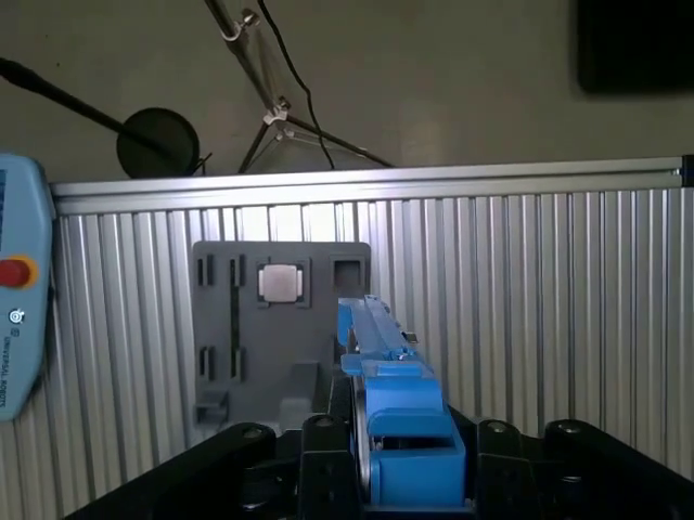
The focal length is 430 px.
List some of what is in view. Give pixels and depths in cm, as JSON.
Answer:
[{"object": "disk", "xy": [362, 447], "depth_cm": 11.0}]

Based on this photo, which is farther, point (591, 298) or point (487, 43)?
point (487, 43)

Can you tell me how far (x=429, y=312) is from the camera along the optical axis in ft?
1.687

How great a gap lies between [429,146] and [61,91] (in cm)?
93.5

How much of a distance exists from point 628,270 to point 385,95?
0.955 meters

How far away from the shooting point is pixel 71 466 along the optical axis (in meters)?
0.508

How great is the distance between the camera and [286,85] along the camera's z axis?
128.1 cm

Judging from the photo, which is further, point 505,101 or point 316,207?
point 505,101

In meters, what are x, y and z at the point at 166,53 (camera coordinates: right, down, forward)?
(-0.538, -0.636, 1.272)

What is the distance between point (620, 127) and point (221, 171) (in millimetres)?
1230

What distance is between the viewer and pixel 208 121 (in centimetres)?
128.4

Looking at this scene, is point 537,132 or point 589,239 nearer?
point 589,239

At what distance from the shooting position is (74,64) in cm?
127.1

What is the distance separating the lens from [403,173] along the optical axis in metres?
0.505

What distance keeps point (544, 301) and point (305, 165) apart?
2.922 ft

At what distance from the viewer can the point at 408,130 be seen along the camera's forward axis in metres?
1.295

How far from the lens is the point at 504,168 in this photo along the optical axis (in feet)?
1.673

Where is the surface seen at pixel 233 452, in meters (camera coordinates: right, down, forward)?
(-0.027, 0.044, 0.102)
